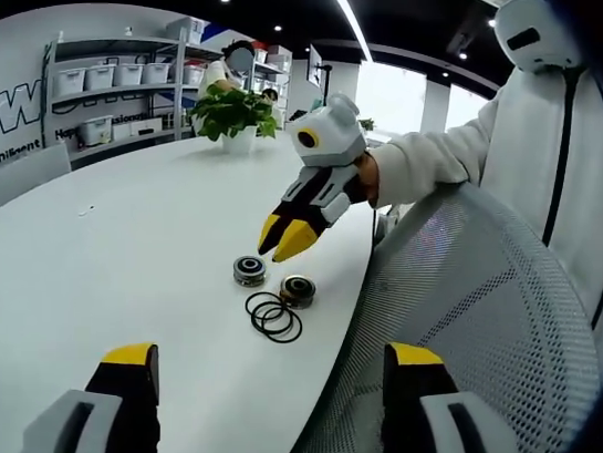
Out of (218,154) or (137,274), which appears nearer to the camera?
(137,274)

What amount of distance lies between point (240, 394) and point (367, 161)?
28.9 cm

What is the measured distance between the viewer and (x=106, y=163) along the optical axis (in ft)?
2.575

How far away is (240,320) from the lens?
0.233 meters

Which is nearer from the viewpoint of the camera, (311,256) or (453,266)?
(453,266)

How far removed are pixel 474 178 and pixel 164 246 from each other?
49.1cm

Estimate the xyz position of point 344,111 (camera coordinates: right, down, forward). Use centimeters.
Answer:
(4.9, -12.7, 23.3)

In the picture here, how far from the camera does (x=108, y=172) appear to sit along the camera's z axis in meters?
0.661

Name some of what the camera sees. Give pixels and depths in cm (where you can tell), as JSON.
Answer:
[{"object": "wheels", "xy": [298, 292], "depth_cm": 26.2}, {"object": "mesh chair", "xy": [464, 327]}, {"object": "rings", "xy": [274, 317]}]

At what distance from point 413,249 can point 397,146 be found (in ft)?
0.479

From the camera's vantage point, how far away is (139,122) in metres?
1.869

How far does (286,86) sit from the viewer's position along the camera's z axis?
4.226 metres

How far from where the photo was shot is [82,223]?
13.69 inches

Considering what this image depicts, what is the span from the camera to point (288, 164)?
0.867 m

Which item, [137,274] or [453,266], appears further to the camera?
[137,274]

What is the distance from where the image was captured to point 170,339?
0.628ft

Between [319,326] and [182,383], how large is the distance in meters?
0.156

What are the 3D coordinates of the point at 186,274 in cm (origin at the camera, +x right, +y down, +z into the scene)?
(-15.4, 6.3, 28.2)
